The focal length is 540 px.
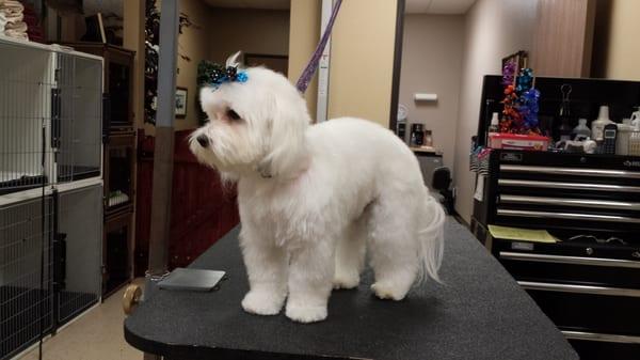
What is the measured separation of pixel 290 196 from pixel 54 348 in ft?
7.67

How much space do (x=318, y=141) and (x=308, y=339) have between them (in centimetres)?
44

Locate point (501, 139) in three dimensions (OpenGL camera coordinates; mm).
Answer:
(897, 200, -2666)

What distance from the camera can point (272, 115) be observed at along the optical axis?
1104mm

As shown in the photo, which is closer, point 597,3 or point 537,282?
point 537,282

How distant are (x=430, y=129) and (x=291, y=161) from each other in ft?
23.6

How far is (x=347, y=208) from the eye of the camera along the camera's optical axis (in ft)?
4.20

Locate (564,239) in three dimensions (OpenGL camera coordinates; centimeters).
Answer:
(118, -29, -261)

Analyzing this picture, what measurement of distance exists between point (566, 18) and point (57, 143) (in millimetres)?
3163

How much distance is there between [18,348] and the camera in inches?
109

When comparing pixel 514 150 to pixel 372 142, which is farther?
pixel 514 150

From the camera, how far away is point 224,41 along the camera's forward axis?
7.40 m

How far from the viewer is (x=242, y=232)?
1.29 metres

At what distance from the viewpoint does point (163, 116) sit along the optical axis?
1.19 meters

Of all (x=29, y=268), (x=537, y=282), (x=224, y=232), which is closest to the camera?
(x=537, y=282)

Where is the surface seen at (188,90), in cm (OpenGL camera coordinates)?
(-158, 107, -647)

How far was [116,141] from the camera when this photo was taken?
364 cm

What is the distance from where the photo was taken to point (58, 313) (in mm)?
3070

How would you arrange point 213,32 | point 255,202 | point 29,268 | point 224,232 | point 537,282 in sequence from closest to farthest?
1. point 255,202
2. point 537,282
3. point 29,268
4. point 224,232
5. point 213,32

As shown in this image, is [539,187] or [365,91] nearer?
[539,187]

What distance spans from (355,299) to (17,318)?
222 cm

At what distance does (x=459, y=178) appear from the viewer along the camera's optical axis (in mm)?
7367

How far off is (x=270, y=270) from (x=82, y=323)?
244 cm
